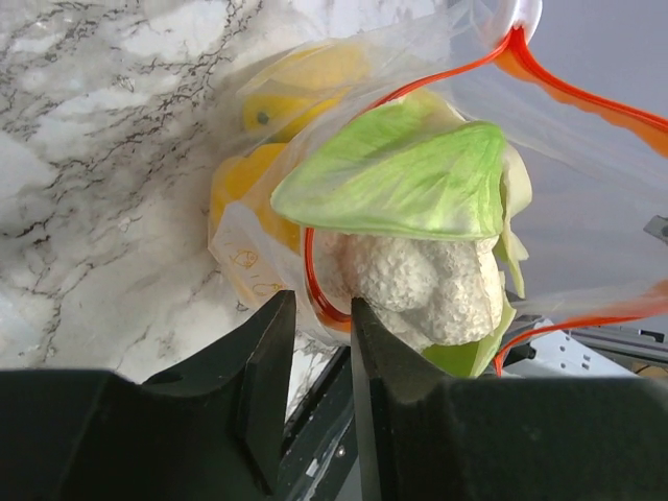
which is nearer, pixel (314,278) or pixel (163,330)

Pixel (314,278).

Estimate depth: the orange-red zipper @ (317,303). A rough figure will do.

0.17 m.

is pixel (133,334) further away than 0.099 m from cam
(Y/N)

Y.

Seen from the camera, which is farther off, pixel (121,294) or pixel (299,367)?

Pixel (299,367).

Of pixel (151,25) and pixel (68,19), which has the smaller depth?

Pixel (68,19).

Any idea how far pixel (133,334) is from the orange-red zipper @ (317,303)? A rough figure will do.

0.11 m.

